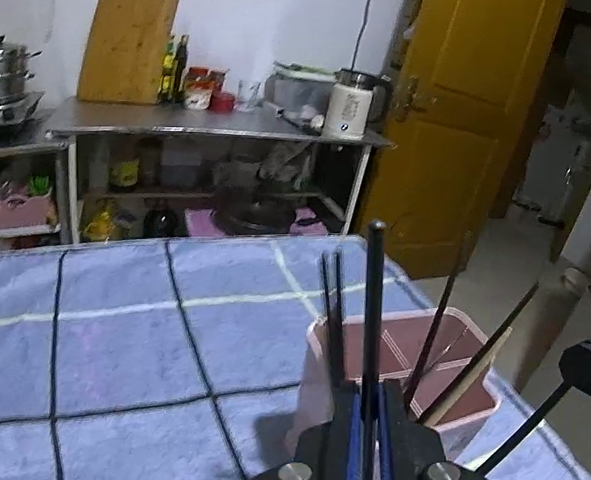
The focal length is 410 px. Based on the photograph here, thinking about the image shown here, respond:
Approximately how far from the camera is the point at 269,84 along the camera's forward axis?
158.6 cm

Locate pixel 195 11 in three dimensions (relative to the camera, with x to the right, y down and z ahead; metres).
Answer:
(-0.411, -0.872, 1.373)

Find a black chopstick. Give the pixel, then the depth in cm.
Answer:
[374, 306], 10.3 cm

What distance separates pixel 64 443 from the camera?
0.295 m

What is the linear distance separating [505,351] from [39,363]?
1792 millimetres

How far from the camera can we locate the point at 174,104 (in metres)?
1.466

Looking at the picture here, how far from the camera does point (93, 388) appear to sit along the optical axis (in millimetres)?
357

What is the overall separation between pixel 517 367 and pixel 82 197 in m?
1.884

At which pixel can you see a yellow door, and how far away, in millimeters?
[466, 80], 1536 millimeters

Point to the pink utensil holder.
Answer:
[459,408]

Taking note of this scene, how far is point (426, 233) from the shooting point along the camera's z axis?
6.251 feet

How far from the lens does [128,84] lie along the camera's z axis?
1.355 m

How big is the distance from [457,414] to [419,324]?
0.091 meters

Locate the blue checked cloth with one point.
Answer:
[70,393]

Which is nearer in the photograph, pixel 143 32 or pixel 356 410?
pixel 356 410

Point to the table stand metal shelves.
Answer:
(212, 134)

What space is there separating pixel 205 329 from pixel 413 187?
4.720 ft

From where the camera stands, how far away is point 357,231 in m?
1.752

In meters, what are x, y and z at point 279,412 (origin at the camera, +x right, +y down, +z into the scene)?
(-0.020, 0.165, 0.377)

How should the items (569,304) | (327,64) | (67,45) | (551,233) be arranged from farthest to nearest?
1. (551,233)
2. (569,304)
3. (327,64)
4. (67,45)

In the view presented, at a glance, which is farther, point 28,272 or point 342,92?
point 342,92

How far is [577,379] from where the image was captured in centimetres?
13.5
